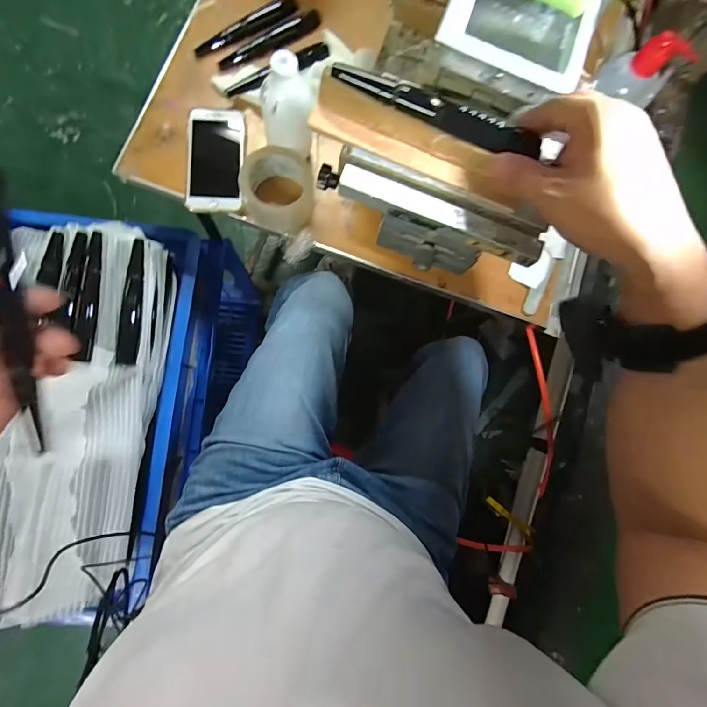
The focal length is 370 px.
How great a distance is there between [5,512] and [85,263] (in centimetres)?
32.9

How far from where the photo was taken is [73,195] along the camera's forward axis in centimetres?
123.7

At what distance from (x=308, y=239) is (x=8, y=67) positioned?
156.2 cm

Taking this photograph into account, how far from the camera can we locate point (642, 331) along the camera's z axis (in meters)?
0.28

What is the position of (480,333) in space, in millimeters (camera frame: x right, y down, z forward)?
(423, -66, 1240)

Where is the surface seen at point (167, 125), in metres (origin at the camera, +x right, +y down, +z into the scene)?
(-0.273, -0.334, 0.546)

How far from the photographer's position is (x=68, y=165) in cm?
122.3

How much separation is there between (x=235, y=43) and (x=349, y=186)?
0.45 m

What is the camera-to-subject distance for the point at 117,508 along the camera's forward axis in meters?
0.50

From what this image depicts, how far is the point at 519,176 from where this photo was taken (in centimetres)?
28.5

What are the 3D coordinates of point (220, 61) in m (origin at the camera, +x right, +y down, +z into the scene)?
(-0.202, -0.444, 0.565)

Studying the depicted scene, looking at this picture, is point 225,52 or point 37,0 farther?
point 37,0

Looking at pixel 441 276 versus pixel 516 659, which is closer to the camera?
pixel 516 659

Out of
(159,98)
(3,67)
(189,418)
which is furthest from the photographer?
(3,67)

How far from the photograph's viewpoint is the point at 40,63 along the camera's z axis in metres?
1.30

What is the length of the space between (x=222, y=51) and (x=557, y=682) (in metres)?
0.82

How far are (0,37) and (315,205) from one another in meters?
1.57

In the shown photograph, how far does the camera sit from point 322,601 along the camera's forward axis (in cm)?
27.4

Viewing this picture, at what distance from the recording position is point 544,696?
0.23m

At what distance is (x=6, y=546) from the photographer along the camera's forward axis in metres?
0.46

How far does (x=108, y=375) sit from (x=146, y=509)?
0.686 ft

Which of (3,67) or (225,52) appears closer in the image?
(225,52)

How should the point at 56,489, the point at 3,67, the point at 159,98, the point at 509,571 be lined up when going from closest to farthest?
1. the point at 56,489
2. the point at 159,98
3. the point at 509,571
4. the point at 3,67
